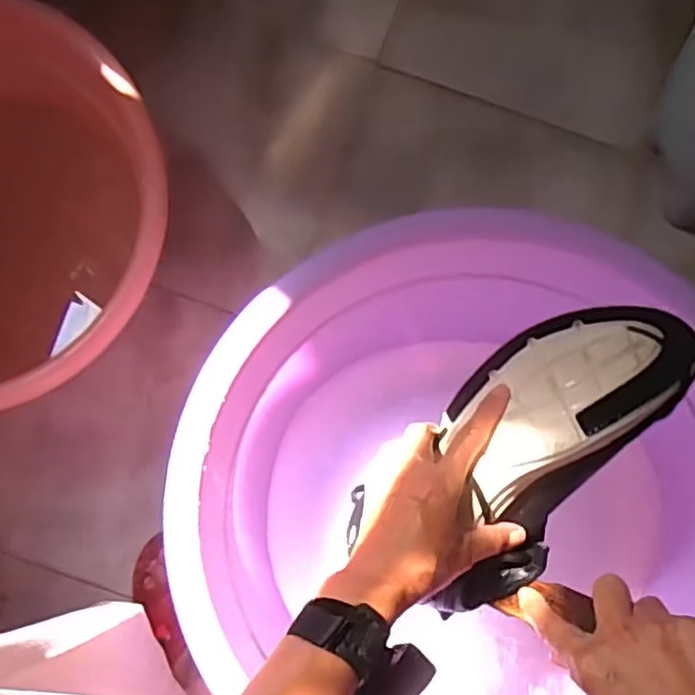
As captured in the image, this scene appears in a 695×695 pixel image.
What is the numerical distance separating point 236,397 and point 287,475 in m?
0.125

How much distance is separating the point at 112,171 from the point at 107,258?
0.272 feet

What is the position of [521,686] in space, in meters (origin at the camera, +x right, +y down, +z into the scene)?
(0.155, 0.302, 0.554)

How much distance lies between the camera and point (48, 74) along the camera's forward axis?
0.706 metres

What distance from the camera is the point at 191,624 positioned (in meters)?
0.444

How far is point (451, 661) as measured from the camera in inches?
22.32

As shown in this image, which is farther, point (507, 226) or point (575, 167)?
point (575, 167)

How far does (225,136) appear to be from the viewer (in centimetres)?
75.0

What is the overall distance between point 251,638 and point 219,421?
16.5 cm

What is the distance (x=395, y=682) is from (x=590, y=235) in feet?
1.114

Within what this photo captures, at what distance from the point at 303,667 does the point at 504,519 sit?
0.186 m

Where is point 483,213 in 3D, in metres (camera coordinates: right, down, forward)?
(0.099, -0.089, 0.518)

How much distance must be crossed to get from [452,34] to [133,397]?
494 mm

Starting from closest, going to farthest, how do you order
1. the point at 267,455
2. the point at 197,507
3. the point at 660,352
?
the point at 660,352 → the point at 197,507 → the point at 267,455

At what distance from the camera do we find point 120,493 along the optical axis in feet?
2.167

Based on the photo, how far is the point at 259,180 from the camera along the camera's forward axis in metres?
0.743

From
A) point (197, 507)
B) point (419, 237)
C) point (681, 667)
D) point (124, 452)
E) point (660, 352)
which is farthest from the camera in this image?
point (124, 452)

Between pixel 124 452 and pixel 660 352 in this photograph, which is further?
pixel 124 452

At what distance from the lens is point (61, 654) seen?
0.374 metres

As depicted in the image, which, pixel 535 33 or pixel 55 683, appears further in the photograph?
pixel 535 33

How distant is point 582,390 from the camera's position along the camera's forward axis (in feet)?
1.431

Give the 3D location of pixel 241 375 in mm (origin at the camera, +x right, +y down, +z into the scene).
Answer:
(-77, 26, 506)

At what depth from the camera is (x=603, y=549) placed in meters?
0.600
